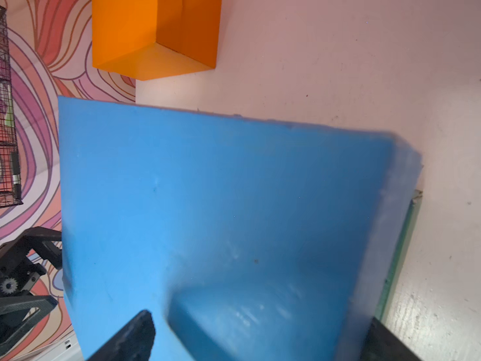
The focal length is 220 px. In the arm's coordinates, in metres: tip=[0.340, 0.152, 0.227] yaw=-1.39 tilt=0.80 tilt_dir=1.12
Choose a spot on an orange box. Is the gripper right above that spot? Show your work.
Orange box: at (154, 38)
Going straight down, the gripper lands at: (257, 321)
Gap right in the picture ≈ -0.280 m
Gap up in the picture ≈ 0.268 m
Picture right, in the arm's axes = (cos(yaw), sin(yaw)) = (cos(-1.39), sin(-1.39)) = (0.180, -0.984)
Picture up, in the arm's axes = (-sin(yaw), cos(yaw)) = (0.984, 0.180)
Move = gap right × picture right + gap up × picture up = -0.280 × (0.180, -0.984) + 0.268 × (0.984, 0.180) = (0.213, 0.324) m
Target = tip + move = (0.340, 0.152) + (0.213, 0.324) = (0.553, 0.476) m
Distance to move = √(0.213² + 0.324²) = 0.388 m
Lined up (within 0.02 m)? 0.388 ≥ 0.02, so no
